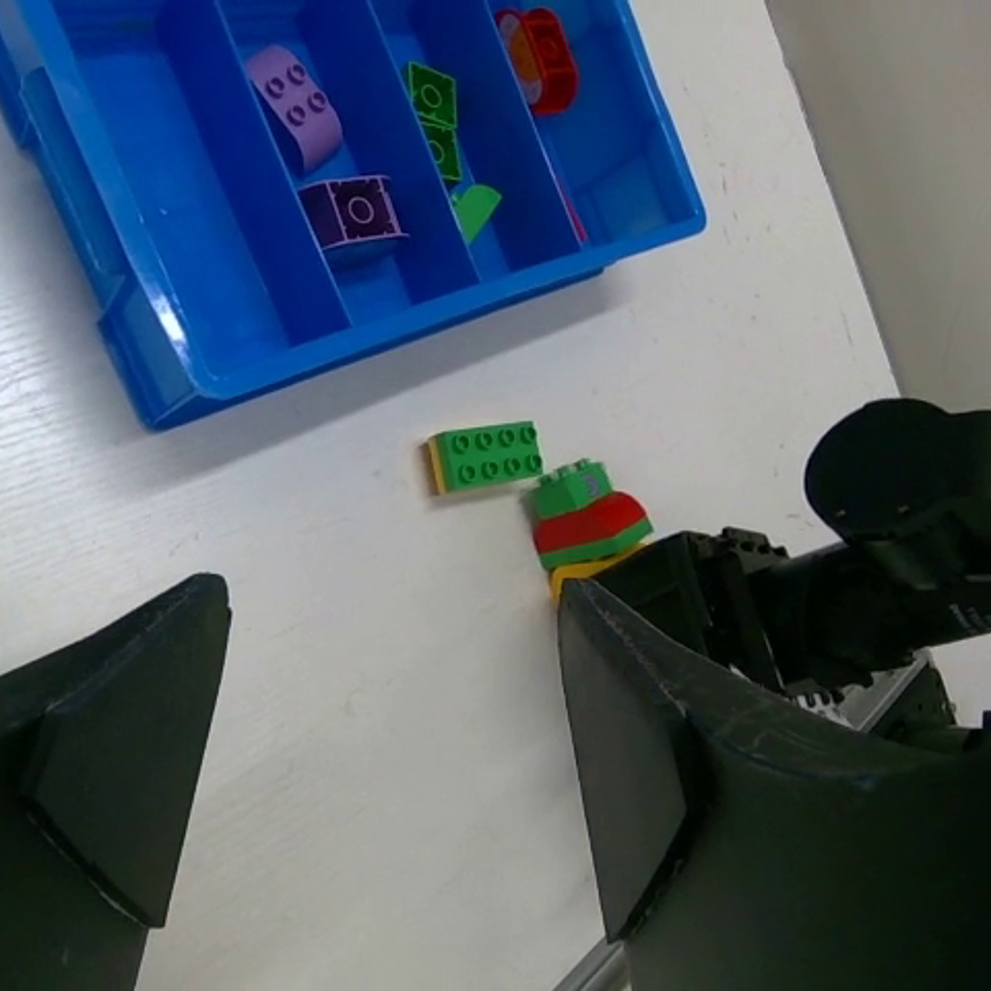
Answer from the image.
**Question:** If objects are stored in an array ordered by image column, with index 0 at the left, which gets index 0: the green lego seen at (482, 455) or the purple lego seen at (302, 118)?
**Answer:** the purple lego

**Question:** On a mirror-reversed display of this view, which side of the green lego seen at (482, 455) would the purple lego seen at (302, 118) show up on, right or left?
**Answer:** right

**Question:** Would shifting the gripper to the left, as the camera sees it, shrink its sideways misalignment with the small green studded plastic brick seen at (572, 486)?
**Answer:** no

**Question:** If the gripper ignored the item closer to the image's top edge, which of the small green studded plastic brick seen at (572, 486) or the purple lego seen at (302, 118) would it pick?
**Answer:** the small green studded plastic brick

